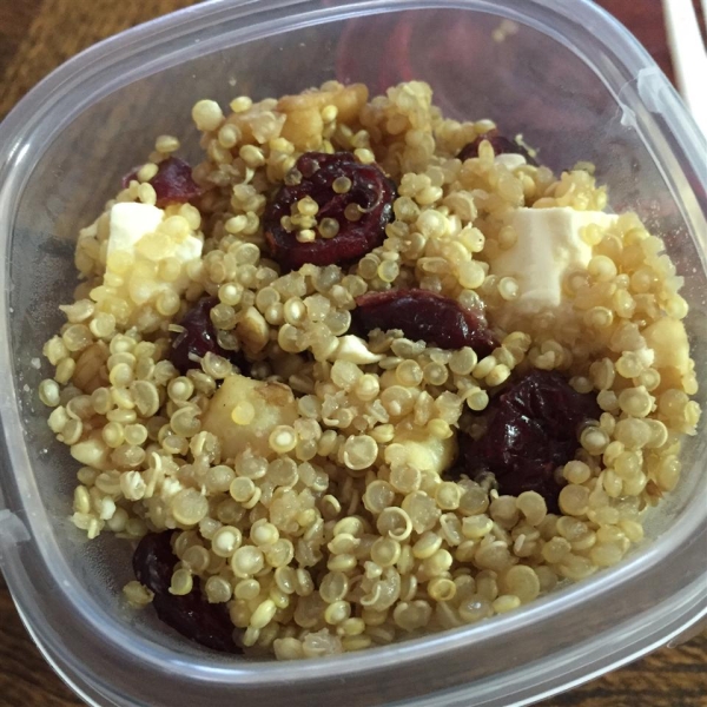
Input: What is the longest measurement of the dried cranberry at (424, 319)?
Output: 1.4 centimeters
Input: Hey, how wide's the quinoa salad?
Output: 6.6 centimeters
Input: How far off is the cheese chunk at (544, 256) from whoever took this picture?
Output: 12.1 centimeters
